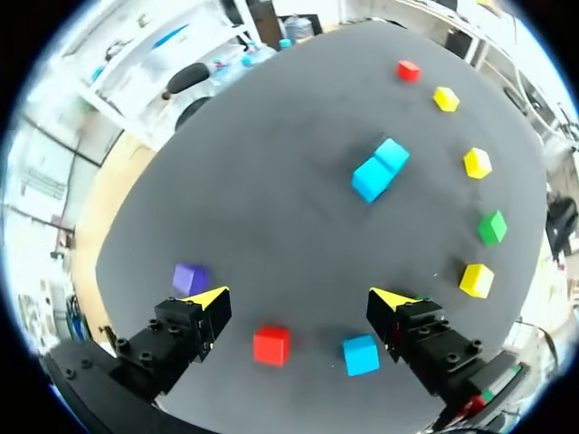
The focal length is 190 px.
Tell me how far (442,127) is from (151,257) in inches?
19.30

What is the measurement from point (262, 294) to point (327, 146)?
0.188 metres

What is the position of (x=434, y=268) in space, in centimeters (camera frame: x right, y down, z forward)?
(15.1, 5.3, 16.7)

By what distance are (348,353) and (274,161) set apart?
225 millimetres

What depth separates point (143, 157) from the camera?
1.348 m

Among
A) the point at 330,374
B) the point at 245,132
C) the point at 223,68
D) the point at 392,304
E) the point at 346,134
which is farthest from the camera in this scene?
the point at 223,68

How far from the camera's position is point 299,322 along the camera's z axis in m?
0.179

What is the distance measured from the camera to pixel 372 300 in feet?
0.302

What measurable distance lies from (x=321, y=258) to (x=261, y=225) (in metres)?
0.075

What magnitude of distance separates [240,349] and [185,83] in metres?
1.192

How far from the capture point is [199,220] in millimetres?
225

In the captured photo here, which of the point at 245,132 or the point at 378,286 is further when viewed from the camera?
the point at 245,132

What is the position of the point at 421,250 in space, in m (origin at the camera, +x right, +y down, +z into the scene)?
(0.133, 0.031, 0.175)

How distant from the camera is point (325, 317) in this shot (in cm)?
17.6

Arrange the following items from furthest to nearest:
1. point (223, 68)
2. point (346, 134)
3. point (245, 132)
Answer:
point (223, 68), point (245, 132), point (346, 134)

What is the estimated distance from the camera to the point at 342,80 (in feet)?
0.808

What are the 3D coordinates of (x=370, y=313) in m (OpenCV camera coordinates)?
(0.039, 0.051, 0.090)

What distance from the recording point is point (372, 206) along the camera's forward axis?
7.66 inches

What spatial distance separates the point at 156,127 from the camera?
94.5cm

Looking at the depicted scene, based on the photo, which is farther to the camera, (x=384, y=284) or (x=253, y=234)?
(x=253, y=234)

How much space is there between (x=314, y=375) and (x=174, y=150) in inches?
15.53

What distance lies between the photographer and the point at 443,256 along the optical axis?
167 millimetres
